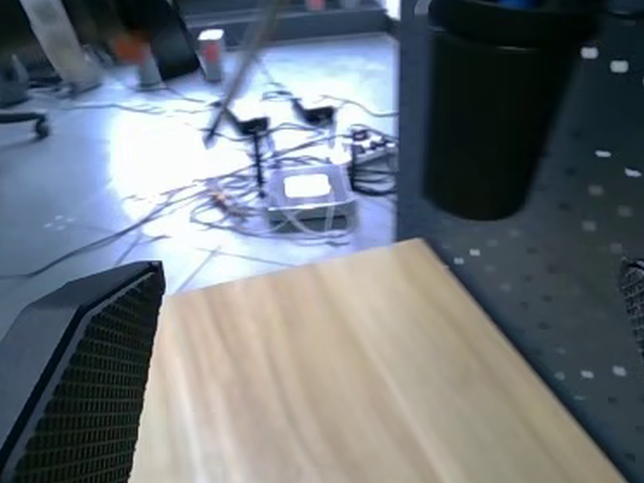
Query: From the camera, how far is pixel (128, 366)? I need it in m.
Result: approx. 0.088 metres
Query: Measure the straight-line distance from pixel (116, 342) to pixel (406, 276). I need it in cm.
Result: approx. 50.8 centimetres
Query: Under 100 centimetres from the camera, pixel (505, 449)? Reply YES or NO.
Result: YES
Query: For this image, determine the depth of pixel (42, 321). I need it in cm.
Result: approx. 7.7 centimetres
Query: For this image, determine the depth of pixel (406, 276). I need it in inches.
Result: approx. 22.9 inches
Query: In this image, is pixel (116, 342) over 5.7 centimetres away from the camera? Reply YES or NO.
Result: YES
